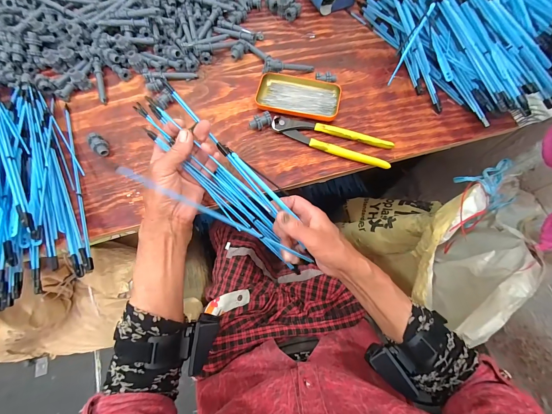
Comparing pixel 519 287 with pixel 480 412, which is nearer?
pixel 480 412

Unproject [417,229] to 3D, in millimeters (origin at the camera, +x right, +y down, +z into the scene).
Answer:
(330, 51, 589)

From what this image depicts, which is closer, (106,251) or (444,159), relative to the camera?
(106,251)

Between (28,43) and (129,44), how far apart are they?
197 mm

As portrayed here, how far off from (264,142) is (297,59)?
205 mm

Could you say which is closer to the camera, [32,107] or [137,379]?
[137,379]

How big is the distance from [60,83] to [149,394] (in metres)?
0.539

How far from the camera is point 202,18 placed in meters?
0.520

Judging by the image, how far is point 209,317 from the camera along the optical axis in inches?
13.69

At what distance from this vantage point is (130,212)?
40.4cm

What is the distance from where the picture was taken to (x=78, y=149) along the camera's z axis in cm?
44.4

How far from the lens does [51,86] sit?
476 mm

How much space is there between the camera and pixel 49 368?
1071 mm

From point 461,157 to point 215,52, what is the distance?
0.840 meters

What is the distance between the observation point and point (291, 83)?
1.543 ft

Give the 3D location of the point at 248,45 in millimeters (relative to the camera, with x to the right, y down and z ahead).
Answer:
(-53, -321, 503)

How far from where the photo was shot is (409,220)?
2.009 feet

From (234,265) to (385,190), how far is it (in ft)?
2.505

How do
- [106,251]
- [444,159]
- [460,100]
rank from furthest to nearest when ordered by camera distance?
[444,159] → [106,251] → [460,100]

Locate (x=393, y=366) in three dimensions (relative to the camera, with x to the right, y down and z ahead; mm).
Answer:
(153, 205, 332)

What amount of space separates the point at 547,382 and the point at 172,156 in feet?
4.211

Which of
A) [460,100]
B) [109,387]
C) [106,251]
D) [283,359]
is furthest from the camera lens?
[106,251]

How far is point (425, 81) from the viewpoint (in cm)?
45.9
